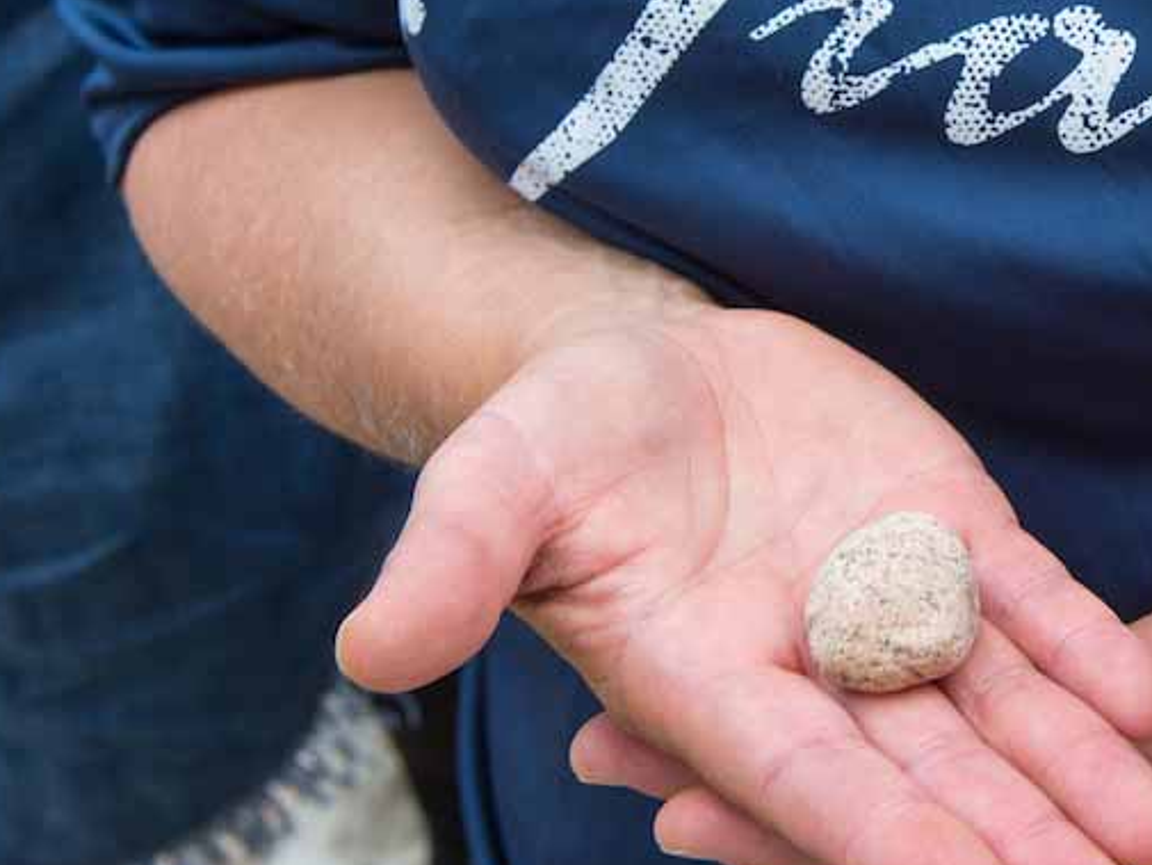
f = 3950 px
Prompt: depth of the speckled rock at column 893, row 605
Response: roughly 733 millimetres

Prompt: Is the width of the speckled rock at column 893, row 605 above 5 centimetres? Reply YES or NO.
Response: NO

